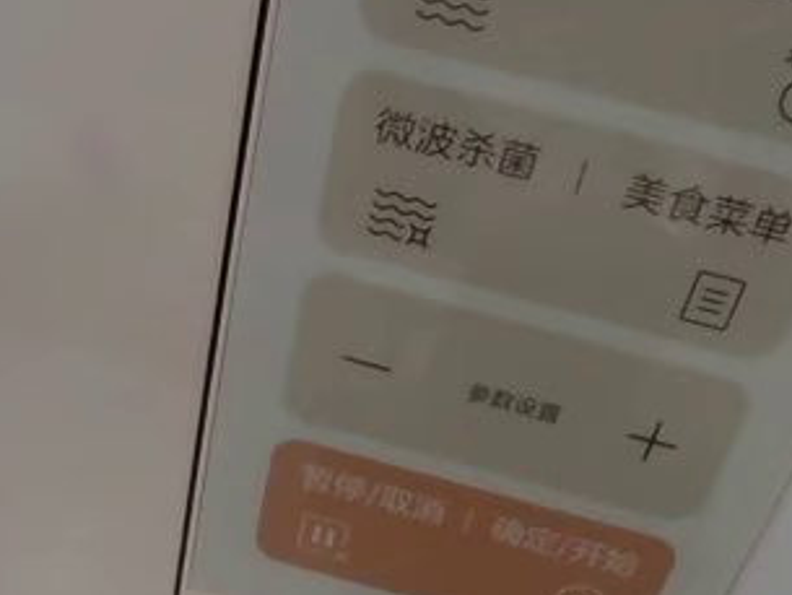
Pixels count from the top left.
Could you estimate how far the button located at [627, 432] is from the camera? Use a full sentence. Measured from the camera, the button located at [627, 432] is 13.3 cm away.
Tell me how long the button located at [627, 432] is, end to end. Use a full sentence. The length of the button located at [627, 432] is about 5.8 cm.
